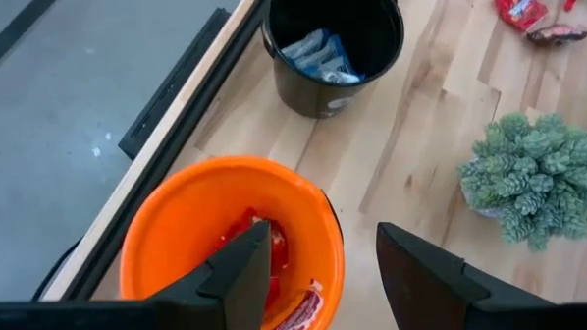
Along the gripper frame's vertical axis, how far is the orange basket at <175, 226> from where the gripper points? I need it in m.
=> 0.076 m down
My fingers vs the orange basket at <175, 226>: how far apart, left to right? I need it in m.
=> 0.116 m to the left
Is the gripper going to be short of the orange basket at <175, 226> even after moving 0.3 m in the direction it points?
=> Nope
